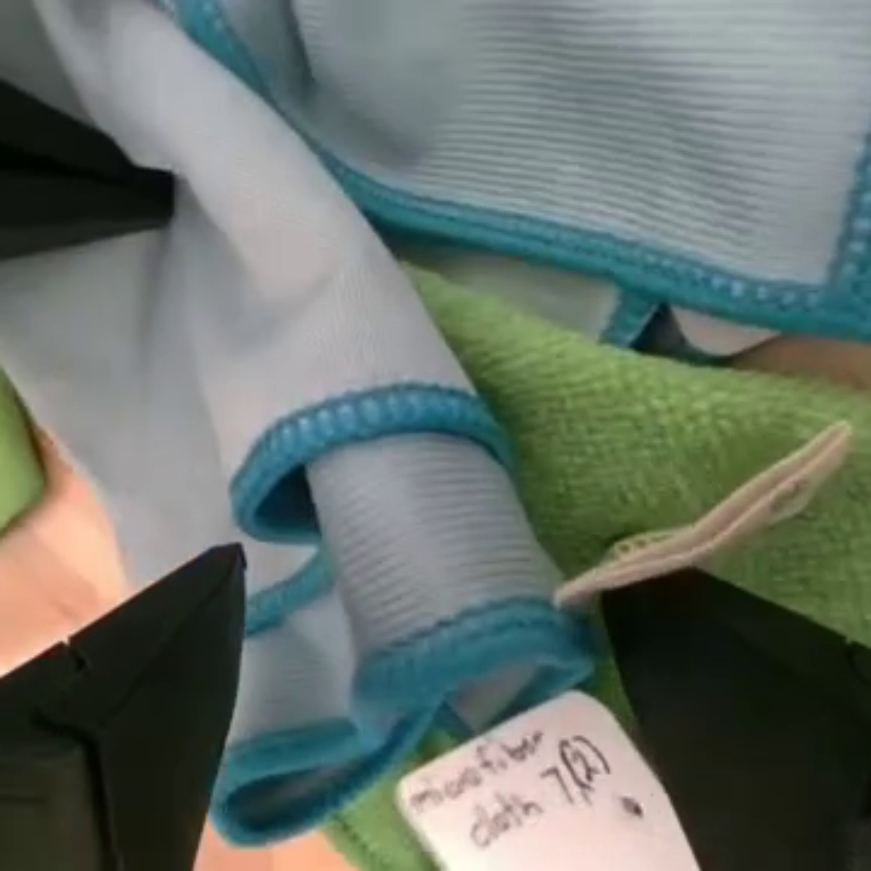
Measure the gap from the fingertips to the stitched blue hem at [852, 306]. Answer: About 2.4 in.
pointing at the white label at [545, 799]: required horizontal and vertical move Answer: Right 0.8 in, then down 1.6 in.
